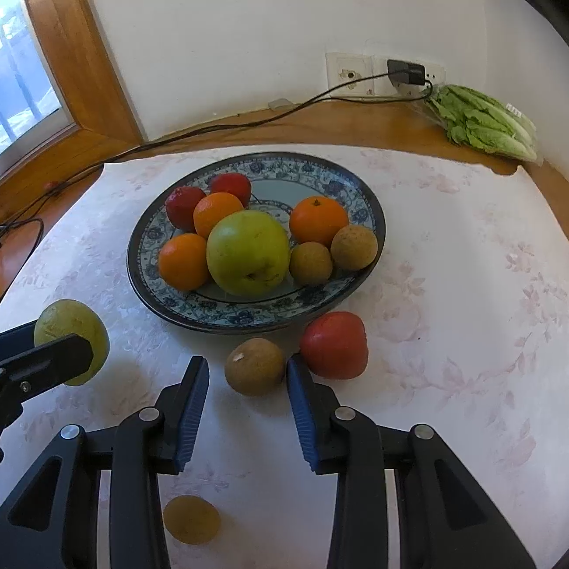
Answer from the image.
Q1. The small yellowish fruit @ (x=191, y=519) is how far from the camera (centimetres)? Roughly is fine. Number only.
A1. 8

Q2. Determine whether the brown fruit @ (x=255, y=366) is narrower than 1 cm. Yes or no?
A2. No

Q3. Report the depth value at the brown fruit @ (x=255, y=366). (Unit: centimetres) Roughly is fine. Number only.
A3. 11

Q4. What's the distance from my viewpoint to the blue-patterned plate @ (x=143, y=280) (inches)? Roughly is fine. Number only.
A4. 6

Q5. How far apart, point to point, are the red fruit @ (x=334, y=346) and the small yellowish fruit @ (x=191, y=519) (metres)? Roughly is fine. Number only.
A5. 0.10

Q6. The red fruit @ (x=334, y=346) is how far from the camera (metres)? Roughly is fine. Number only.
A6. 0.11

